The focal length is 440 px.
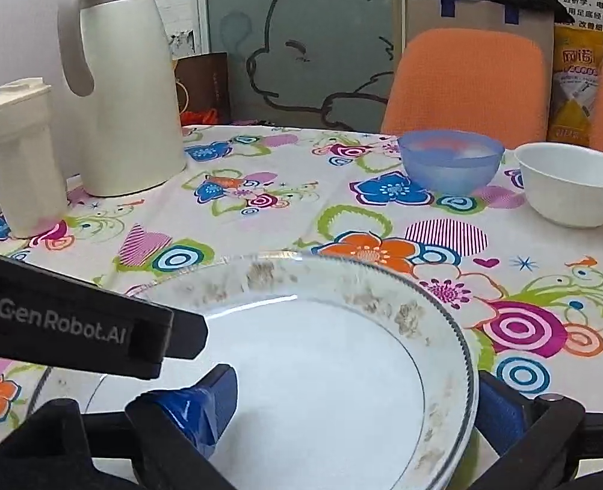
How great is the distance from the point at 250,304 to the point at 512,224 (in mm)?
237

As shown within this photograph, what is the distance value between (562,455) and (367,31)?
5.165 ft

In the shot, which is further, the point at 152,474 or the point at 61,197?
the point at 61,197

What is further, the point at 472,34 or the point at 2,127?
the point at 472,34

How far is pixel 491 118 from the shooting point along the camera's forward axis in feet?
2.78

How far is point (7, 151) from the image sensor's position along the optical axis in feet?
1.13

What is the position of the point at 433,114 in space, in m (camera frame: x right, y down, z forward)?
(0.280, -0.287, 0.919)

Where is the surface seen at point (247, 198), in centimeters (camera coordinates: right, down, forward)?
(-5.0, -4.2, 41.2)

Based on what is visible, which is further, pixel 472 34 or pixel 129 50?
pixel 472 34

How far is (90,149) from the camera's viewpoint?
43.5cm

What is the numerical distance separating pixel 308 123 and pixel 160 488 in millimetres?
1704

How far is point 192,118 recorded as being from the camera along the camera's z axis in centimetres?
157.0

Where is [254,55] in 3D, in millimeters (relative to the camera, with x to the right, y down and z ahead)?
(-200, -746, 1668)

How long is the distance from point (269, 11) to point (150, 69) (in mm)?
1331

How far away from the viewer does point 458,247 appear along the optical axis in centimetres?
30.7

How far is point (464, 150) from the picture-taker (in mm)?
416

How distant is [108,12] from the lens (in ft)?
1.23

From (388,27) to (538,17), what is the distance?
548 millimetres

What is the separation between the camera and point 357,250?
31.3cm

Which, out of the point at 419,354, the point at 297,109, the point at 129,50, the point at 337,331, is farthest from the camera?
the point at 297,109

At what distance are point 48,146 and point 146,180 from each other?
0.12 metres

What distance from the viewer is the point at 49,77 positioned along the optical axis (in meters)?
0.59

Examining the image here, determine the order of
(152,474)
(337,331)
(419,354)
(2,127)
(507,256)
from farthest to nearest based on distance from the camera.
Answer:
(2,127)
(507,256)
(337,331)
(419,354)
(152,474)
